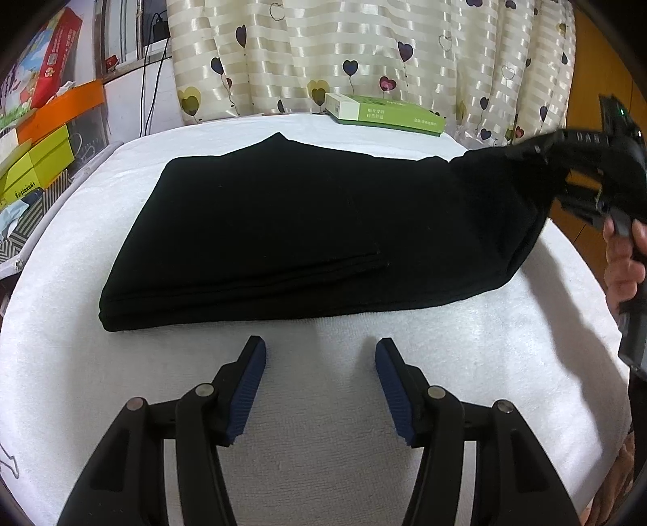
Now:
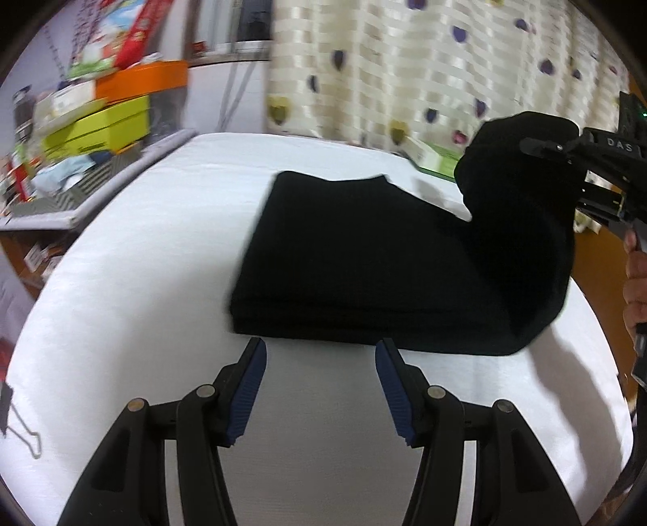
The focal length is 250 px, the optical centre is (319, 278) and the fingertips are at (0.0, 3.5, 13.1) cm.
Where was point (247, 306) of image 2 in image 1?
[118, 302]
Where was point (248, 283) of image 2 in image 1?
[123, 277]
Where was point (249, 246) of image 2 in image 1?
[125, 242]
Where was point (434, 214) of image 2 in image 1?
[341, 159]
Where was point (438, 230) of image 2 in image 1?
[347, 173]
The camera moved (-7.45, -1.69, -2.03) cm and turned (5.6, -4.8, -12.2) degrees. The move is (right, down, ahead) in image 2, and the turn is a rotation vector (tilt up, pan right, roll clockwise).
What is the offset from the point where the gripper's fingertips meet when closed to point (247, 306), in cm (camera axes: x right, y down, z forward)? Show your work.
Match in image 1: (118, 302)
Lens distortion: too large to triangulate
Depth ~ 14.8 cm
Right of the camera = (x - centre x) * depth / focal length = (247 - 319) * 14.8 / 250 = -4.3 cm
Down from the camera = (y - centre y) * depth / focal length = (306 - 278) * 14.8 / 250 = 1.7 cm
From the fingertips = (right, down, depth) - fingertips = (-4.3, 1.7, 14.8) - (0.0, 3.5, 13.1) = (-4.3, -1.8, 1.7) cm
Between the fingers? no
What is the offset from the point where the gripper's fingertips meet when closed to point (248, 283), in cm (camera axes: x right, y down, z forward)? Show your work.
Match in image 1: (123, 277)
Lens distortion: too large to triangulate
Depth ~ 16.3 cm
Right of the camera = (x - centre x) * depth / focal length = (248 - 319) * 16.3 / 250 = -4.6 cm
Down from the camera = (y - centre y) * depth / focal length = (283 - 278) * 16.3 / 250 = 0.3 cm
From the fingertips = (right, down, depth) - fingertips = (-4.6, 0.3, 16.3) - (0.0, 3.5, 13.1) = (-4.6, -3.2, 3.2) cm
Between the fingers? no
